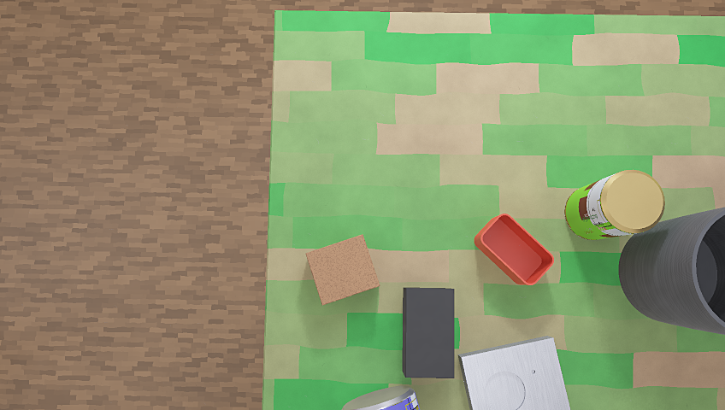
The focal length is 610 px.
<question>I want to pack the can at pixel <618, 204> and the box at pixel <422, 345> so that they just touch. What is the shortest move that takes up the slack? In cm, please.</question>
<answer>16.4</answer>
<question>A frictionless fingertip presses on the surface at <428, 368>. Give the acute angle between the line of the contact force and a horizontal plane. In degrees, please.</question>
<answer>90</answer>
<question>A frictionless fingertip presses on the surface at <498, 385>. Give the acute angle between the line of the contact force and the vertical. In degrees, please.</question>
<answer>0</answer>
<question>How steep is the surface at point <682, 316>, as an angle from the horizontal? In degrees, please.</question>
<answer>89</answer>
